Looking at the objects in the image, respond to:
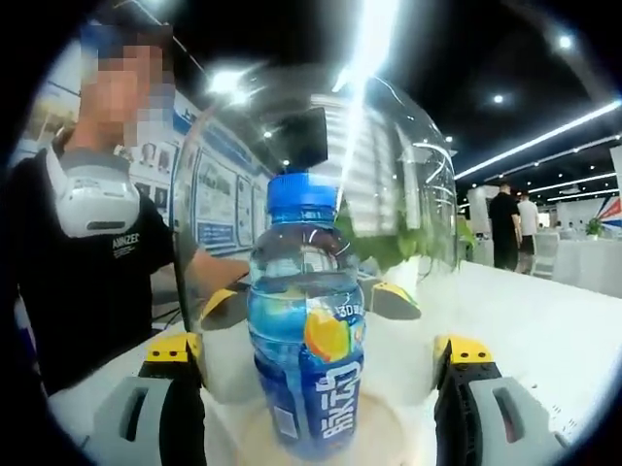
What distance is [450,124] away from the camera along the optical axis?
248.6cm

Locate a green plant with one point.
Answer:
(390, 242)

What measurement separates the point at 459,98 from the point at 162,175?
3673 mm

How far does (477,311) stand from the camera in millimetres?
370

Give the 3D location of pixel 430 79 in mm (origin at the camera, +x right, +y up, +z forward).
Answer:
(1386, 2014, 1704)

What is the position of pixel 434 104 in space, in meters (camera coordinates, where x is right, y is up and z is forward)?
(1.673, 1.962, 2.158)

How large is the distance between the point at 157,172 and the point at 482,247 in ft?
16.485

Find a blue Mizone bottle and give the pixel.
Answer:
(305, 340)

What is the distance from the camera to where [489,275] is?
678 millimetres

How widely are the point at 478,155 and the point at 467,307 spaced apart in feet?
14.225

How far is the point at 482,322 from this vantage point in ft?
1.012

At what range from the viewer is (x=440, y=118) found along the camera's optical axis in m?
2.440

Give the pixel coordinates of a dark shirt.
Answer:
(87, 262)

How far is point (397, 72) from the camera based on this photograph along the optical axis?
1.764 meters

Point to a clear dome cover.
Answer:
(390, 175)

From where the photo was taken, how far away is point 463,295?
1.641ft

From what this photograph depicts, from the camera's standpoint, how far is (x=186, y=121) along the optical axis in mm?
1666

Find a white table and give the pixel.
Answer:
(543, 320)
